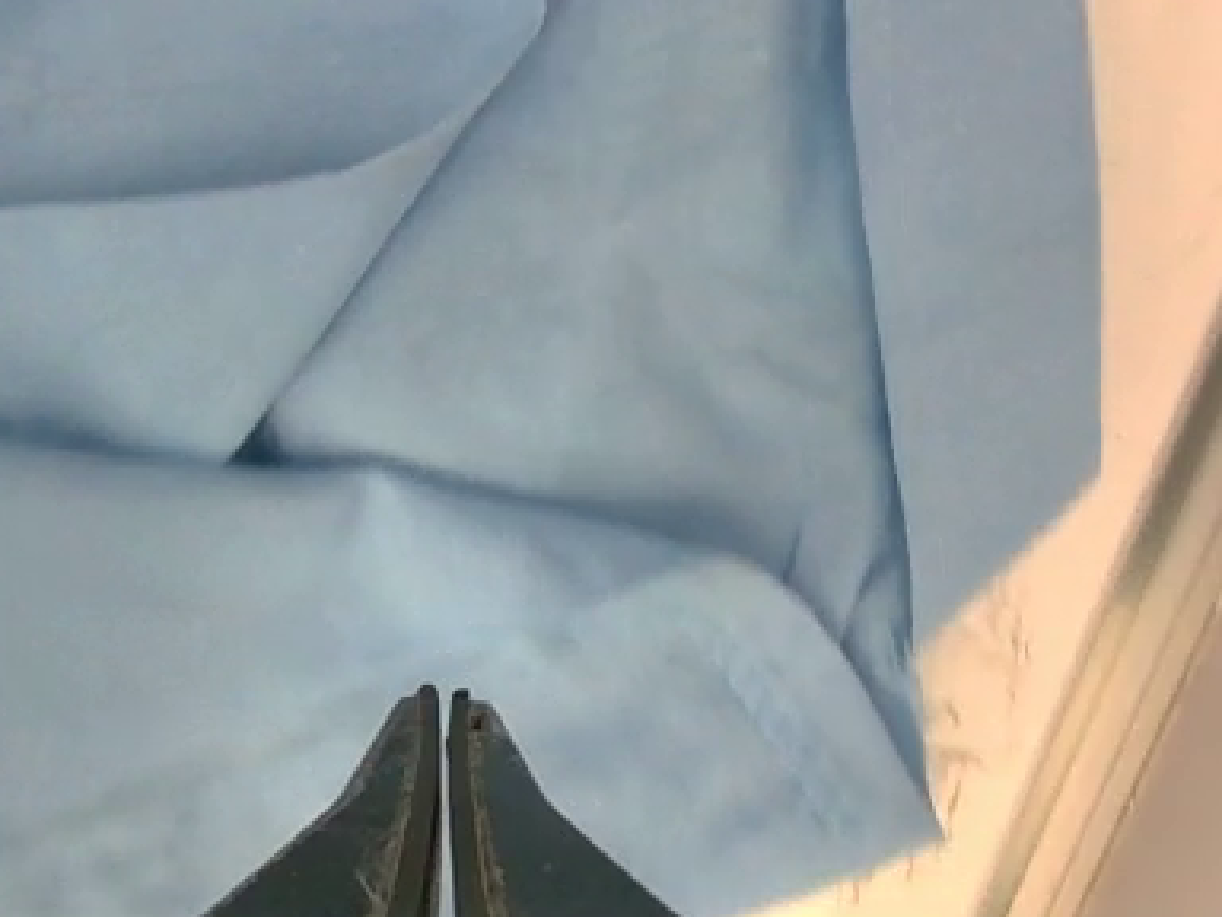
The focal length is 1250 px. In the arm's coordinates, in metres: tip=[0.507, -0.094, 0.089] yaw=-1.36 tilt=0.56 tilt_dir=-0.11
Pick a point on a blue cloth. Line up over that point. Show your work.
Blue cloth: pixel (106, 288)
Spot straight below the gripper: (364, 537)
Gap right in the picture ≈ -0.039 m
Gap up in the picture ≈ 0.044 m
Picture right, in the arm's axes = (cos(yaw), sin(yaw)) = (cos(-1.36), sin(-1.36)) = (0.209, -0.978)
Picture up, in the arm's axes = (-sin(yaw), cos(yaw)) = (0.978, 0.209)
Move = gap right × picture right + gap up × picture up = -0.039 × (0.209, -0.978) + 0.044 × (0.978, 0.209) = (0.035, 0.047) m
New position = tip + move = (0.507, -0.094) + (0.035, 0.047) = (0.542, -0.047) m
Length of the move = √(0.035² + 0.047²) = 0.059 m
Lined up before moving (within 0.02 m)? 0.059 ≥ 0.02, so no
